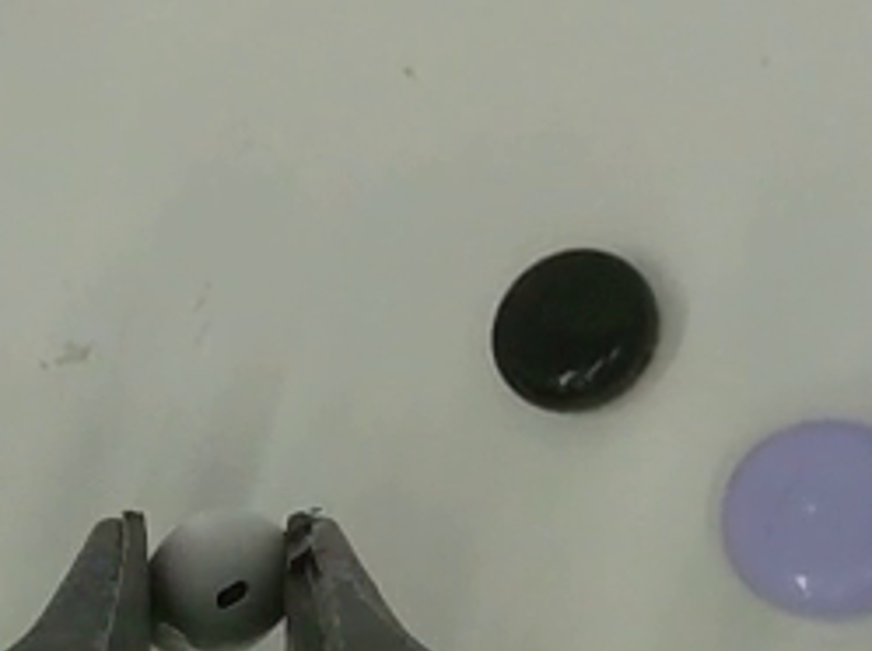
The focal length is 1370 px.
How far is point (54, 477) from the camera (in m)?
0.53
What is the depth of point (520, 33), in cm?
46.3
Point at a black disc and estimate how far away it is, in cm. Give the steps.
Pixel: (579, 316)
Endpoints: (495, 330), (656, 330)
Size in pixels = 656 - 495 = 161 px
True size: about 4.7 cm
Depth = focal length * true size / size in pixels = 1370 * 4.7 / 161 = 40.0 cm
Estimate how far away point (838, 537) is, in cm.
31.5
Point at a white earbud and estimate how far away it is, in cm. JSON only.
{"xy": [215, 575], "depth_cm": 13.6}
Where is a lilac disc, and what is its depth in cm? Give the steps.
Pixel: (828, 505)
Endpoints: (829, 421), (829, 617)
Size in pixels = 617 - 421 = 196 px
True size: about 4.7 cm
Depth = focal length * true size / size in pixels = 1370 * 4.7 / 196 = 32.9 cm
